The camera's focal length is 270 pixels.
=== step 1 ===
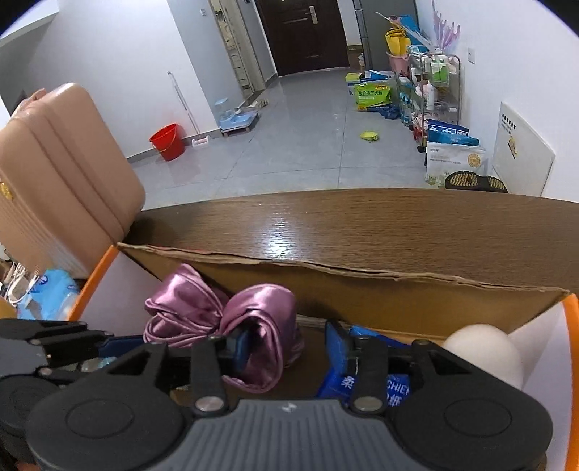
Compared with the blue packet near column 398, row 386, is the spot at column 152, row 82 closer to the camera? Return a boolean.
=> false
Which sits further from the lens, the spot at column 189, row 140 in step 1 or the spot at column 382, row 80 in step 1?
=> the spot at column 189, row 140 in step 1
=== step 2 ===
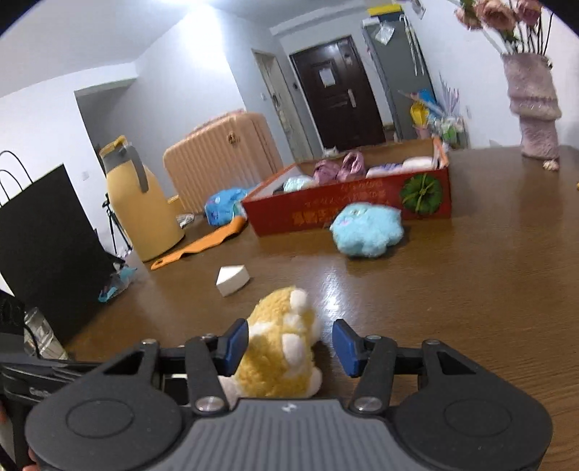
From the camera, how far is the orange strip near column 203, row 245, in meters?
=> approx. 0.54 m
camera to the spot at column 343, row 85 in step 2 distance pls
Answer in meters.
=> approx. 3.84 m
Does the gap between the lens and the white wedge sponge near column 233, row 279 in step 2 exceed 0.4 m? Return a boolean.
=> false
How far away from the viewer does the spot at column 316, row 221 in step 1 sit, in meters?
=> approx. 0.26 m
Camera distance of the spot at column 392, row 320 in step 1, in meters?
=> approx. 0.15 m
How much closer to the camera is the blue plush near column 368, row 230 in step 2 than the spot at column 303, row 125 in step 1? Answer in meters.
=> 1.79 m
